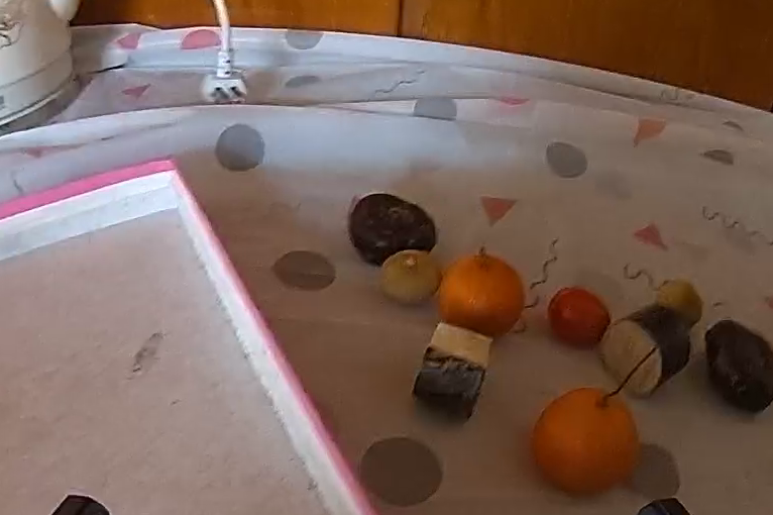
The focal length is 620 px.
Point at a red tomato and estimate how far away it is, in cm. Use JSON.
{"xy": [579, 318], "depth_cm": 27.8}
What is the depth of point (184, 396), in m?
0.242
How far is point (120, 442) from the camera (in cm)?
22.3
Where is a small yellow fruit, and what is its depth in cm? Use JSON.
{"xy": [412, 273], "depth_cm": 28.7}
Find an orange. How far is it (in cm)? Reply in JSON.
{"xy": [585, 441], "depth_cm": 21.1}
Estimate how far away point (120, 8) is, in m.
0.491
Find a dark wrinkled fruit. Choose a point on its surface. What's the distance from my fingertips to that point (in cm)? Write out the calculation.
Where the fingertips would meet: at (369, 480), depth ≈ 13.1 cm
Dark wrinkled fruit: at (383, 227), depth ≈ 30.9 cm
Ahead = object depth - fingertip depth = 30.9 - 13.1 = 17.8 cm
Right of the fingertips ≈ 0.7 cm
Down from the fingertips ≈ -8.0 cm
Total distance = sqrt(ahead^2 + right^2 + down^2) = sqrt(17.8^2 + 0.7^2 + (-8.0)^2) = 19.5 cm
